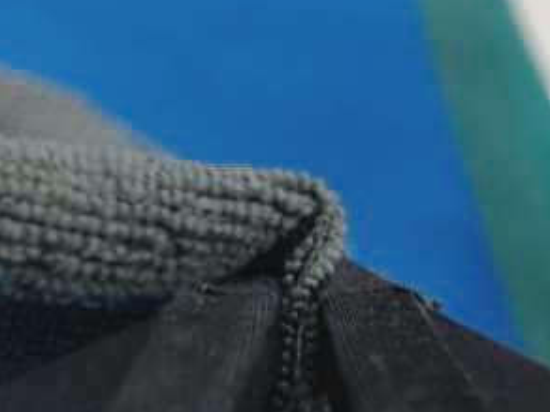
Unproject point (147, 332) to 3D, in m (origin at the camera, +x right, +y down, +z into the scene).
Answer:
(-0.012, 0.012, 0.110)

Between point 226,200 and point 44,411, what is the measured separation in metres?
0.068

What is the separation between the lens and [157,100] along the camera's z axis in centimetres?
34.0

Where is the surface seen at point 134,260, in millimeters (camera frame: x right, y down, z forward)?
(-18, 7, 153)

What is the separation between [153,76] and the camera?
1.130 feet

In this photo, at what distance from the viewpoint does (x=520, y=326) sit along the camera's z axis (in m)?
0.348

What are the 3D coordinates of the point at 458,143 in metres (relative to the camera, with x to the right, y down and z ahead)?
(0.058, -0.020, 0.381)

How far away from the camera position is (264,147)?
347 mm

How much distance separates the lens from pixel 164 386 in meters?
0.096

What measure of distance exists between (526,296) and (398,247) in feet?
0.141

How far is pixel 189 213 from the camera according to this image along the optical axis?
154mm

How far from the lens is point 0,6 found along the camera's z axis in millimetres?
335

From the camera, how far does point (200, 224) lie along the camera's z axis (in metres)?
0.154

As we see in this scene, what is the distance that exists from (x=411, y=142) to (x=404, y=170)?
0.040 ft

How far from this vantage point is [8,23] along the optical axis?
33.3cm
